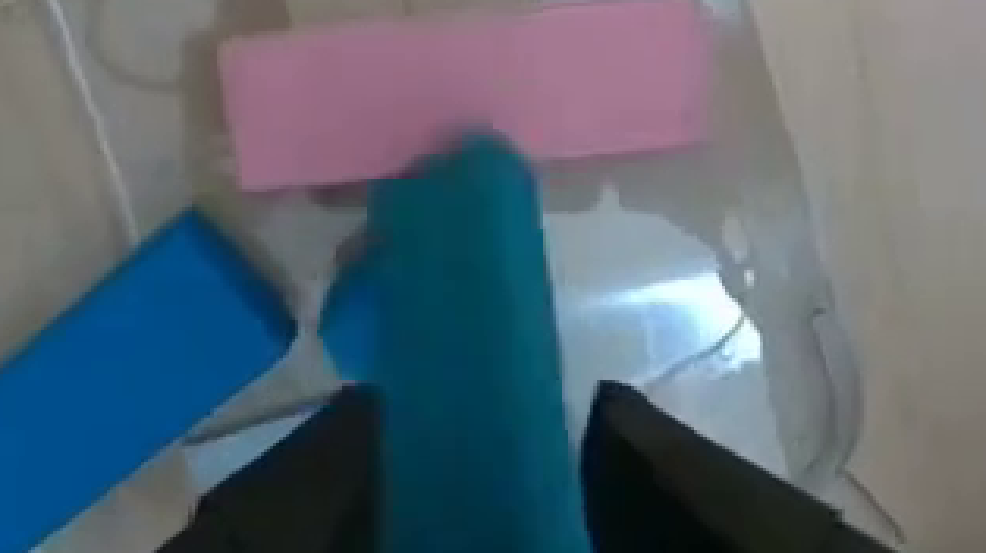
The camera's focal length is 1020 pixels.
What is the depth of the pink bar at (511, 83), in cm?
16.0
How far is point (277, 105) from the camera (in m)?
0.163
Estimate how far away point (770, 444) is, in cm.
19.6
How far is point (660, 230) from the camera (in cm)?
18.4
